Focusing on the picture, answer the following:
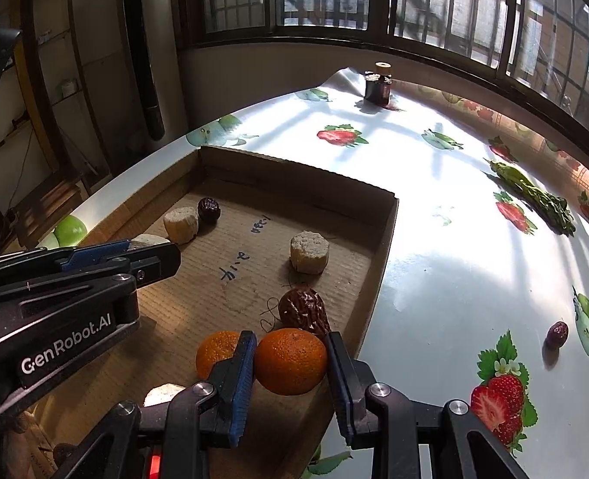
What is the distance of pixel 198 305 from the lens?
0.163 metres

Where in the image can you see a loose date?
[556,335]

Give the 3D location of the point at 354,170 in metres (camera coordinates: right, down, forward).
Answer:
(0.067, -0.079, 0.289)

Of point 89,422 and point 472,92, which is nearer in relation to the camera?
point 89,422

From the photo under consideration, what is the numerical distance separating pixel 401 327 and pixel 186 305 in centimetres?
14.4

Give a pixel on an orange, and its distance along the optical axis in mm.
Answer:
(290, 360), 96 mm

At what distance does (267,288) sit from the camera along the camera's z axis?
6.84 inches

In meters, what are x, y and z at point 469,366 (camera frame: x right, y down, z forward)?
(0.119, 0.081, 0.135)

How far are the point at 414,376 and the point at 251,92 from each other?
5.421 feet

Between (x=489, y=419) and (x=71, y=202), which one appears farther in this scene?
(x=71, y=202)

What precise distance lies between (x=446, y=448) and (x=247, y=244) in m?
0.181

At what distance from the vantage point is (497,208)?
0.856 ft

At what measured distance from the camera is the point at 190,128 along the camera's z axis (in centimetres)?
185.8

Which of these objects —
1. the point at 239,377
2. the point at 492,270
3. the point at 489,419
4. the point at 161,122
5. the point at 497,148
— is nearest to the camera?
the point at 239,377

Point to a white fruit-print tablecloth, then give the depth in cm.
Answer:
(465, 239), 21.8 cm

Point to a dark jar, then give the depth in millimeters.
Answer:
[378,85], 476 millimeters

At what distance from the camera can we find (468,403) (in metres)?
0.117

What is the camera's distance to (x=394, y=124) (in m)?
0.416

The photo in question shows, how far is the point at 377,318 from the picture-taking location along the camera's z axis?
6.39 inches

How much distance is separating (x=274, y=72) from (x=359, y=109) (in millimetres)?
1082

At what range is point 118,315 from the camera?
6.2 cm
